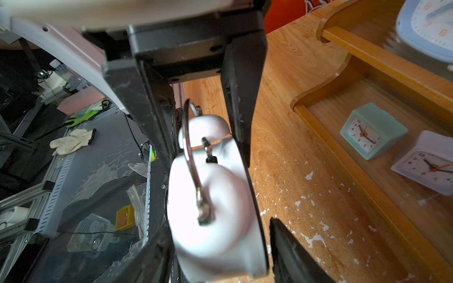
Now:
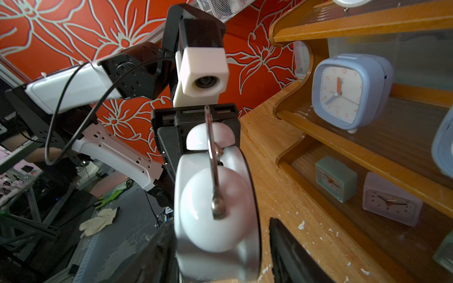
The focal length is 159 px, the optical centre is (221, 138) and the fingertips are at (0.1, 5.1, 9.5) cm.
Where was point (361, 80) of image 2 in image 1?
out of view
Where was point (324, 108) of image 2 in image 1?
[414, 27]
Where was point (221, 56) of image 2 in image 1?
out of view
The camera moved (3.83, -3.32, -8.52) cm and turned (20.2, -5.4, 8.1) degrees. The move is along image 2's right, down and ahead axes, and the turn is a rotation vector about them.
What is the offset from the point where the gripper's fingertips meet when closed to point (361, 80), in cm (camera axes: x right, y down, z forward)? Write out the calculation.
Same point in image 1: out of view, so can't triangulate
Estimated depth ≈ 18.9 cm
Right of the camera ≈ 16.7 cm
Down from the camera ≈ -6.4 cm
From the fingertips = (right, down, depth) − fingertips = (16.7, -6.4, 18.9) − (0.1, 5.1, 9.5) = (16.6, -11.5, 9.4) cm
If I closed now, would that point be between the fingertips? no
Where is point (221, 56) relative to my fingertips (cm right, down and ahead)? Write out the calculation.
Same point in image 1: out of view, so can't triangulate
Estimated depth ≈ 12.4 cm
Right of the camera ≈ 0.0 cm
Down from the camera ≈ -5.9 cm
From the fingertips = (right, down, depth) − fingertips = (0.0, -5.9, 12.4) − (0.1, 5.1, 9.5) = (-0.1, -11.0, 2.9) cm
If I closed now, would that point be between the fingertips? no
